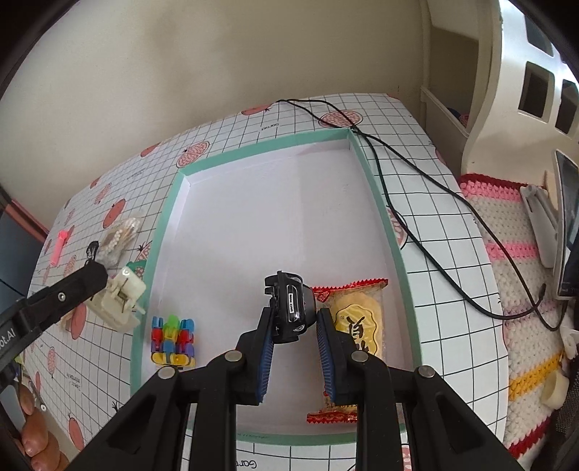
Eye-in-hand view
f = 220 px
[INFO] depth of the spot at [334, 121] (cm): 29.4
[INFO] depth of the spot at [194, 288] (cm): 20.2
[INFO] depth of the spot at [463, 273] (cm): 15.5
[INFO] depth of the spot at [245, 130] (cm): 33.5
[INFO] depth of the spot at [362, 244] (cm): 18.7
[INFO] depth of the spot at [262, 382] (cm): 7.2
